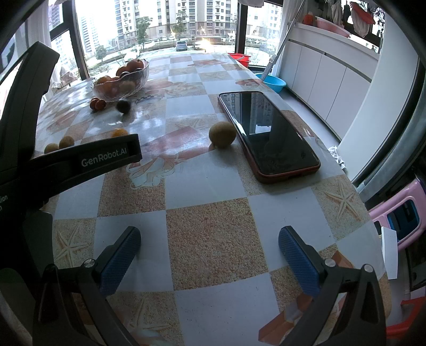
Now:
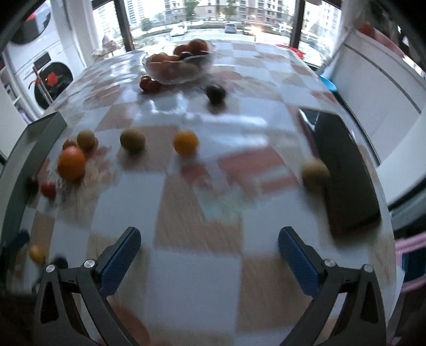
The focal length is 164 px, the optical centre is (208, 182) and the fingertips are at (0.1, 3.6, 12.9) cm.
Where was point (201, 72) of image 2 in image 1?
[138, 86]
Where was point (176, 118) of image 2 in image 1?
[118, 126]
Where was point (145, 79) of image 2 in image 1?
[94, 101]
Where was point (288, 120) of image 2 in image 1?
[209, 105]
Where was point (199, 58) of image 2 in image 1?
[133, 74]
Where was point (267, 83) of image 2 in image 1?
[195, 84]
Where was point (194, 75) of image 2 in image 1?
[132, 90]
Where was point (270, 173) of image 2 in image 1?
[189, 146]
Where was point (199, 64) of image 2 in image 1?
[134, 80]
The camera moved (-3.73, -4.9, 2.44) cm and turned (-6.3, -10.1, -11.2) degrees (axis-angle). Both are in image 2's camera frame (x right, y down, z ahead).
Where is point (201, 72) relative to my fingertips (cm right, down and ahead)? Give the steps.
In image 1: (138, 86)
Lens distortion: too large to triangulate
Estimated depth ≈ 21.4 cm
Right of the camera ≈ -1.2 cm
Down from the camera ≈ -17.2 cm
Offset = (right, down, depth) − fingertips = (-1.2, -17.2, 21.4) − (0.1, 3.6, 12.9) = (-1.3, -20.8, 8.5) cm
Between the fingers? no
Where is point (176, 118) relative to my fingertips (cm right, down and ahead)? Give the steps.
In image 1: (118, 126)
Lens distortion: too large to triangulate
Estimated depth ≈ 18.0 cm
Right of the camera ≈ -3.8 cm
Down from the camera ≈ -7.5 cm
Offset = (right, down, depth) − fingertips = (-3.8, -7.5, 18.0) − (0.1, 3.6, 12.9) = (-3.9, -11.1, 5.1) cm
Between the fingers? no
